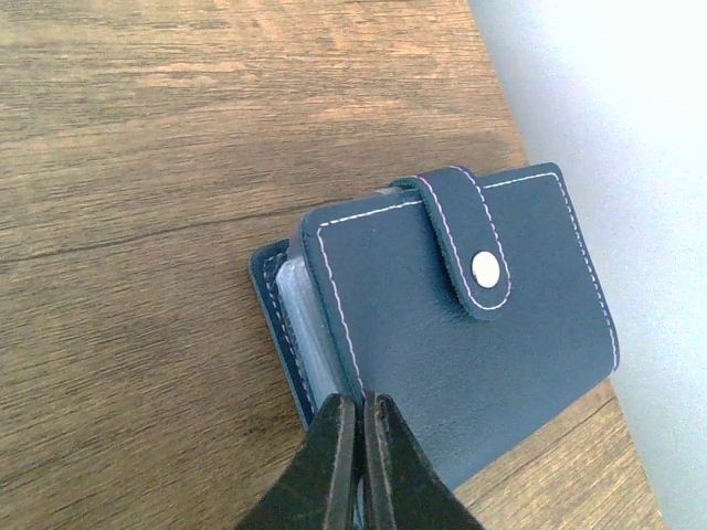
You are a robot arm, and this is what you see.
[request] Along the viewing direction, how far away is the surface at (x=518, y=124) (mm)?
[reply] roughly 231 millimeters
[request] In this picture, how far from the camera is the blue card holder located at (x=464, y=331) (mm)?
[reply] roughly 103 millimeters
[request] Give me the depth of the surface at (x=671, y=76). Give it in mm.
[reply] roughly 176 millimeters
